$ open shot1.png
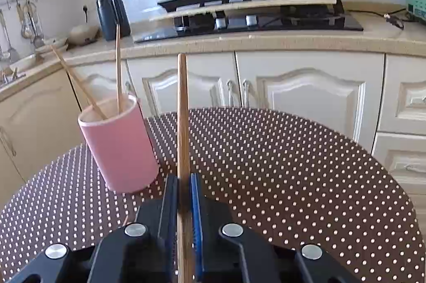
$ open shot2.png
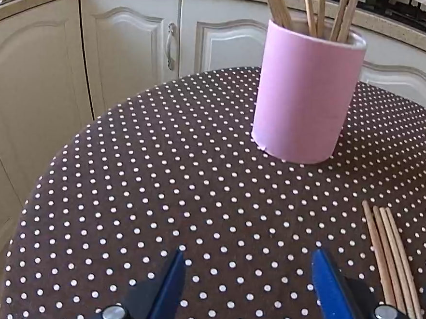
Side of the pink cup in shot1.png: left.
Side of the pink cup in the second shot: right.
